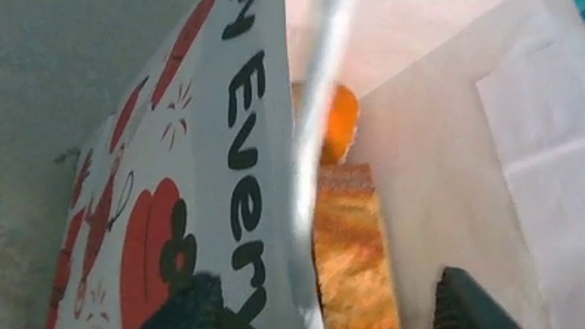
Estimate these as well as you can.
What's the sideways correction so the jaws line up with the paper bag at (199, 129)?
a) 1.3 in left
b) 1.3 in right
a
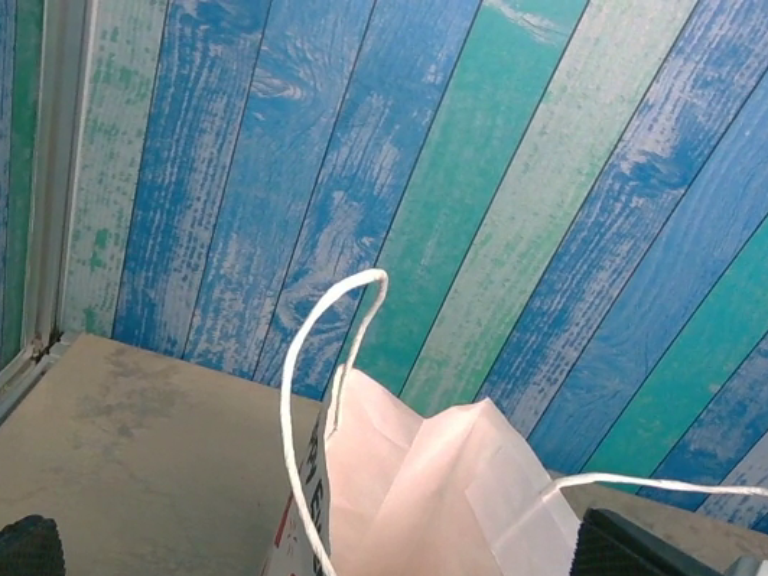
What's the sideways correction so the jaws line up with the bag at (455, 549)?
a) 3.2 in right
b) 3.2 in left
a
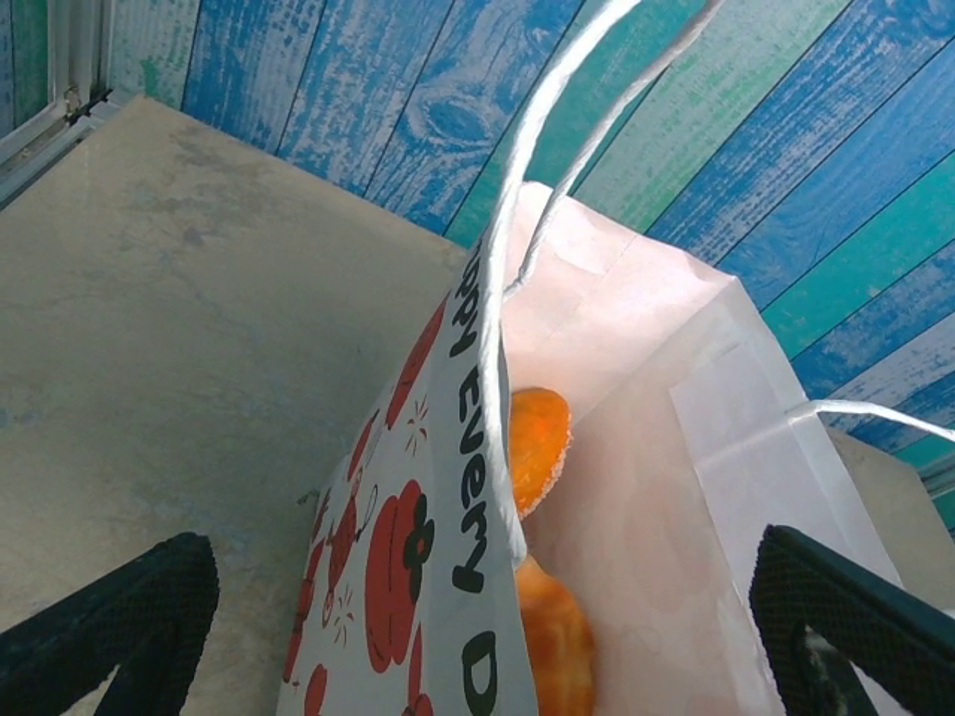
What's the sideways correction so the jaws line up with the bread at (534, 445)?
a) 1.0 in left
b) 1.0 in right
b
